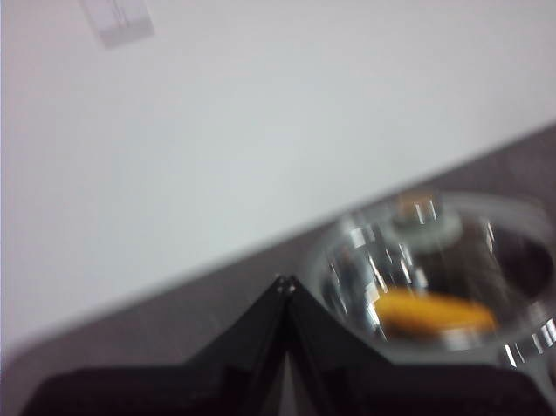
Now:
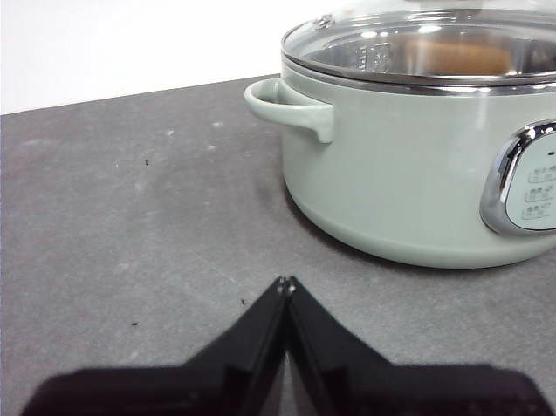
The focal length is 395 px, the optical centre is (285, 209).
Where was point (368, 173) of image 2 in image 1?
hidden
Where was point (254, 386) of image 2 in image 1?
on the gripper
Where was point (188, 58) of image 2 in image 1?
[216, 241]
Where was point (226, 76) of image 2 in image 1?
[249, 245]
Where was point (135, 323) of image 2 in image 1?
out of view
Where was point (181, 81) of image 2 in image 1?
[213, 260]
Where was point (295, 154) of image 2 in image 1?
hidden
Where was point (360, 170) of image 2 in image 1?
hidden
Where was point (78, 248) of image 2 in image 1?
out of view
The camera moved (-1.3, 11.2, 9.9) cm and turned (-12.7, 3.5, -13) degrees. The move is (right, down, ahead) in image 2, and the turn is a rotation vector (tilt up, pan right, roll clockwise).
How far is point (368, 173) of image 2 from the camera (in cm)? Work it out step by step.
Same point in image 1: hidden, so can't triangulate
Depth by eye ≈ 24.2 cm
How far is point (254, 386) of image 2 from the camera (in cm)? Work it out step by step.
Same point in image 1: it moves with the camera, so can't triangulate
Depth by eye ≈ 7.7 cm
